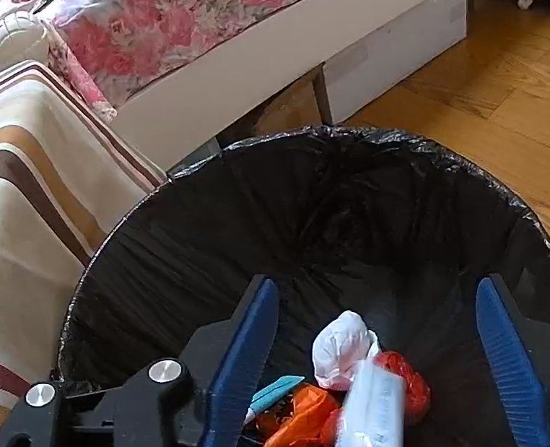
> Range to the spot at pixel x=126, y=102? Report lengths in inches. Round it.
around 27 in
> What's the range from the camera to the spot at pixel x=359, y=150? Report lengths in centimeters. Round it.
around 28 cm
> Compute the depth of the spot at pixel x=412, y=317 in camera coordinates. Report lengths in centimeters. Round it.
around 30 cm
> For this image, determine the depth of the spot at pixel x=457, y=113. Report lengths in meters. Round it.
around 1.08 m
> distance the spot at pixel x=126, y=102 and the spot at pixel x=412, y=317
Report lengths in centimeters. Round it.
around 59 cm
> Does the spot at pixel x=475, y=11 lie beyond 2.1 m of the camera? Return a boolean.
false
